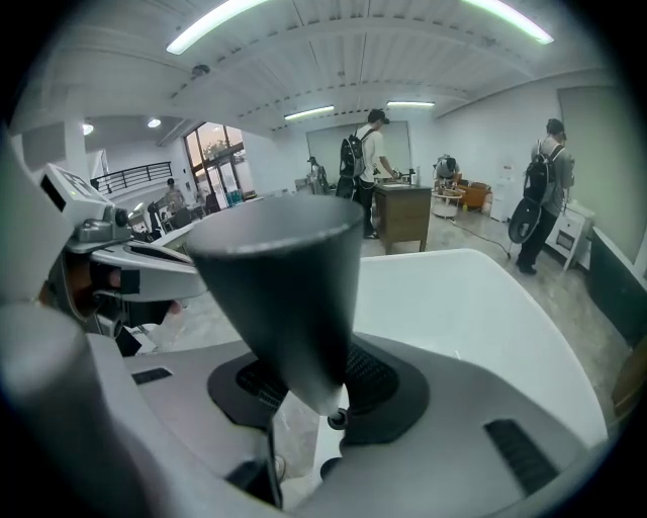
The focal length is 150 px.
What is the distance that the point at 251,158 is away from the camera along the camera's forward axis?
4.892m

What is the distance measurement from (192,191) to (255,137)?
4.418m

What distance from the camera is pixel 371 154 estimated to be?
1553mm

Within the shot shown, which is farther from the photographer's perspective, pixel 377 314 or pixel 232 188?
pixel 232 188

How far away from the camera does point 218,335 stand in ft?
3.538

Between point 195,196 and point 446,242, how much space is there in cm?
952.5

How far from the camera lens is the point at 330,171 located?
4.864 metres

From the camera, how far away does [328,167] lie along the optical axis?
15.748ft

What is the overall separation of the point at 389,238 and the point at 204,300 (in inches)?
87.15

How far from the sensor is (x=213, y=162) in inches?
204.35

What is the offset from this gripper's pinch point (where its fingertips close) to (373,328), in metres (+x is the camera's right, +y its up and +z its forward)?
(0.276, -0.338, 0.656)

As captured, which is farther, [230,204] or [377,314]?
[230,204]

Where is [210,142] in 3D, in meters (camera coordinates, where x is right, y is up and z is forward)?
(-4.797, 4.842, 4.695)

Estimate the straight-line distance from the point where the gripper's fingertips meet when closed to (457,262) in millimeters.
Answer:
787

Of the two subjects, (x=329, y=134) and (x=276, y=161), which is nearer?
(x=329, y=134)

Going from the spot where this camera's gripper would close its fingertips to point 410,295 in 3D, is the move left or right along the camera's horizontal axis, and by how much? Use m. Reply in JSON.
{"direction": "right", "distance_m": 0.431}

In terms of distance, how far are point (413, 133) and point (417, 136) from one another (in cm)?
13.4

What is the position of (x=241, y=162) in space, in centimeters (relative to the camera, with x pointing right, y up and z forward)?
(-331.8, 376.5, 514.2)

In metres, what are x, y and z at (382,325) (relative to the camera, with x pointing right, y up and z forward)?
(0.314, -0.370, 0.747)

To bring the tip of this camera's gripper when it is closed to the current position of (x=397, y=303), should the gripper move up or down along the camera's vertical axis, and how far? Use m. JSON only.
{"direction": "down", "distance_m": 0.179}

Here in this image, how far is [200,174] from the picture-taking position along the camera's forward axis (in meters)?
5.511

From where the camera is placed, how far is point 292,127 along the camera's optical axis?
13.869 feet

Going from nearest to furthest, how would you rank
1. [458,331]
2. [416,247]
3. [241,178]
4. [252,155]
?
[458,331] < [416,247] < [252,155] < [241,178]

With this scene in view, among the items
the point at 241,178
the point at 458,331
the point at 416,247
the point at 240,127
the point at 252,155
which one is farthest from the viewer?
the point at 241,178

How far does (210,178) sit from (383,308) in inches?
323.55

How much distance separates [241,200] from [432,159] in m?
6.711

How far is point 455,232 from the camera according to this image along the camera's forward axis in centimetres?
199.4
